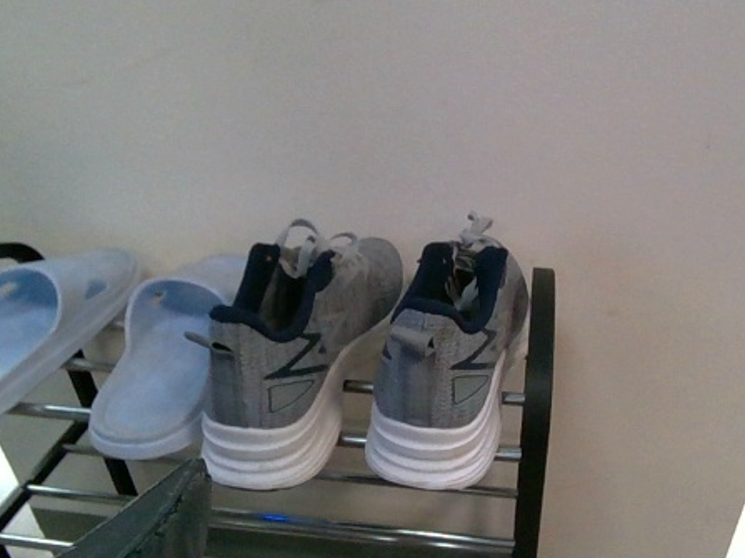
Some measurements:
Is the breadth of the grey sneaker near x=459, y=318 smaller than 2.3 inches?
=> no
